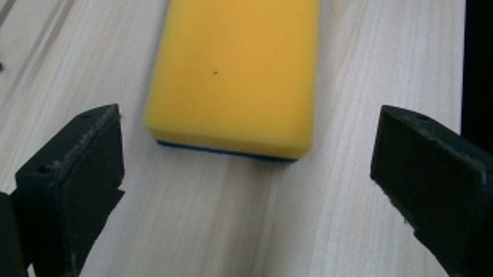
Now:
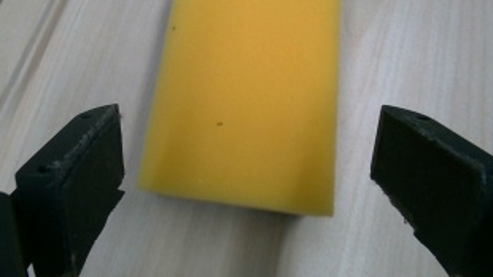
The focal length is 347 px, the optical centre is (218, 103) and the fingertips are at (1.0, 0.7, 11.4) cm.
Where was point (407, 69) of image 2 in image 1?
[384, 40]
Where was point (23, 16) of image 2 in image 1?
out of view
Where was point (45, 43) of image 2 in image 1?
[63, 18]
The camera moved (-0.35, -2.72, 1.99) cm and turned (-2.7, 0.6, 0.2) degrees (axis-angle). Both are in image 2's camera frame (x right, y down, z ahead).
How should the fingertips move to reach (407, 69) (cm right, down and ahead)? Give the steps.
Match in image 1: (384, 40)
Lens distortion: small
Corrected for the turn = (384, 40) rotated by (2.7, -0.6, -0.2) degrees = (381, 23)
Parallax in y = 23 - 69 = -46 px
Pixels from centre = 23 - 103 = -80 px
Depth = (focal length · move down - pixels from centre · move ahead) / parallax = (347 · (-2.72) - (-80) · 1.99) / (-46) = (-943.84 - (-159.2)) / (-46) = -784.64 / (-46) = 17.1 cm
Right of the camera = (x - centre x) · depth / focal length = (407 - 218) · 17.1 / 347 = 9.3 cm
Down from the camera = (y - centre y) · depth / focal length = (69 - 103) · 17.1 / 347 = -1.7 cm
From the fingertips = (right, down, depth) - fingertips = (9.3, -1.7, 17.1) - (1.0, 0.7, 11.4) = (8.3, -2.4, 5.7) cm
Between the fingers? no
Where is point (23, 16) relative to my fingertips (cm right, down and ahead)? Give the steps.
Match in image 1: out of view, so can't triangulate
Depth by eye ≈ 18.1 cm
Right of the camera = (x - centre x) · depth / focal length = (23 - 218) · 18.1 / 347 = -10.2 cm
Down from the camera = (y - centre y) · depth / focal length = (16 - 103) · 18.1 / 347 = -4.5 cm
From the fingertips = (right, down, depth) - fingertips = (-10.2, -4.5, 18.1) - (1.0, 0.7, 11.4) = (-11.2, -5.2, 6.7) cm
Between the fingers? no
